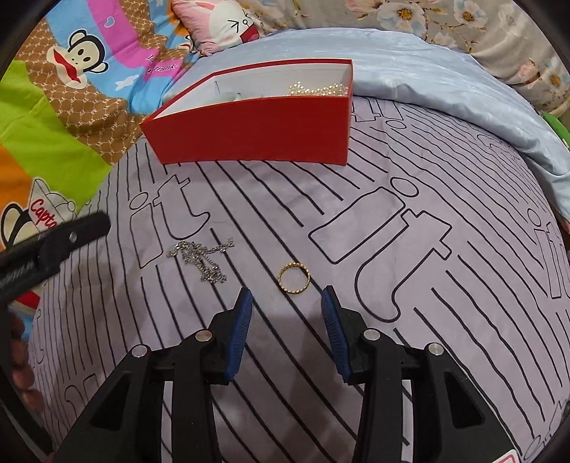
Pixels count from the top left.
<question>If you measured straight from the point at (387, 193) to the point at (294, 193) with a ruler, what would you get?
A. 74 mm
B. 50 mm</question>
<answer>A</answer>
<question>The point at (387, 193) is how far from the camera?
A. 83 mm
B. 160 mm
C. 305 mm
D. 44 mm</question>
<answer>B</answer>
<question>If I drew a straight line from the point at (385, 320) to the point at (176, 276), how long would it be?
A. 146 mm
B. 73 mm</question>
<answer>A</answer>
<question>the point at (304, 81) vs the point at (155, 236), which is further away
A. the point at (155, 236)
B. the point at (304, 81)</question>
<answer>B</answer>
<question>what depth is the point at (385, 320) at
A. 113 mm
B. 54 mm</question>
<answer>A</answer>
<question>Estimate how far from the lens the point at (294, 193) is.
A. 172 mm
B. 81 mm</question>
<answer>A</answer>
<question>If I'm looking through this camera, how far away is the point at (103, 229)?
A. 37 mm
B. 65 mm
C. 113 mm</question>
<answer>C</answer>
